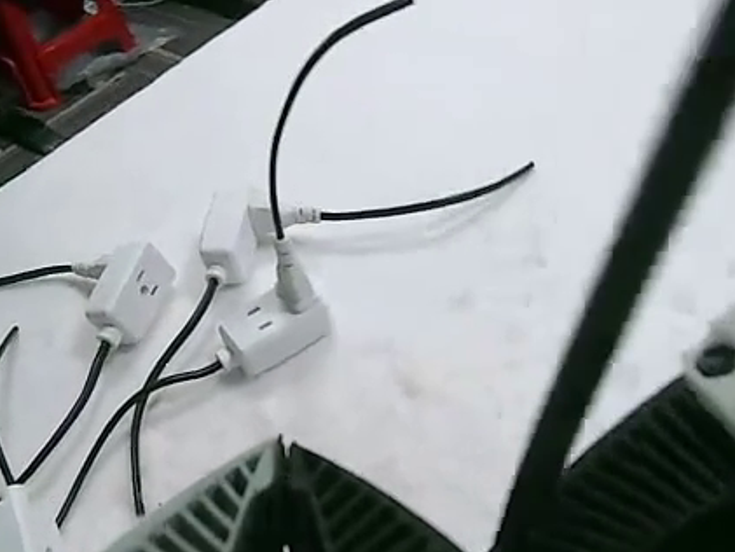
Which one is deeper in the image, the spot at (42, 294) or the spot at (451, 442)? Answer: The spot at (42, 294).
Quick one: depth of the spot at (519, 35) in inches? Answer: 20.6 inches.
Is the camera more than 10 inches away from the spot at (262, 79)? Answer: Yep.
